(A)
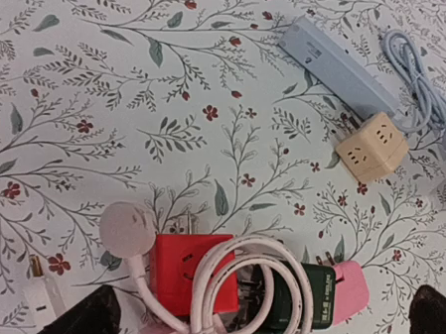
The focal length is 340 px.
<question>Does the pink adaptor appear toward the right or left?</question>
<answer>right</answer>
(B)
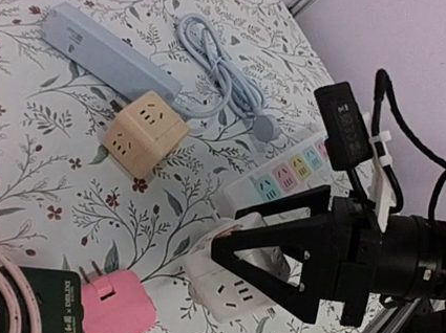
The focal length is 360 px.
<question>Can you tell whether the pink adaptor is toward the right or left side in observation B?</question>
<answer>left</answer>
